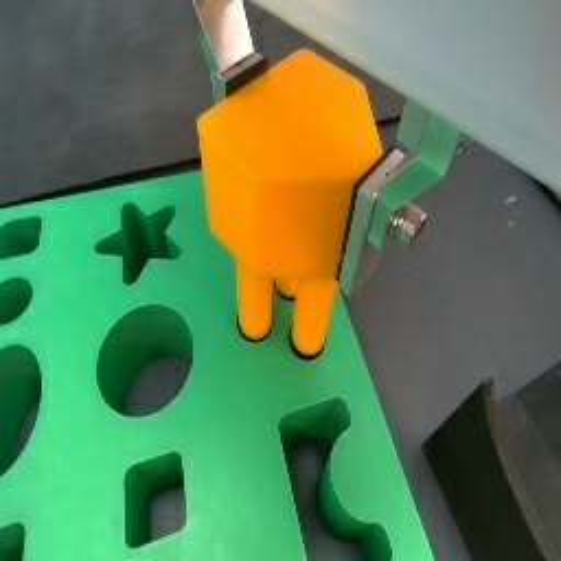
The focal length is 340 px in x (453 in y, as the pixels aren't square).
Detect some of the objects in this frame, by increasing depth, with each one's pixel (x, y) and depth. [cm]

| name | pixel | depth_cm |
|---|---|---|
| black plastic part | [496, 465] | 16.7 |
| green shape sorting board | [97, 285] | 20.9 |

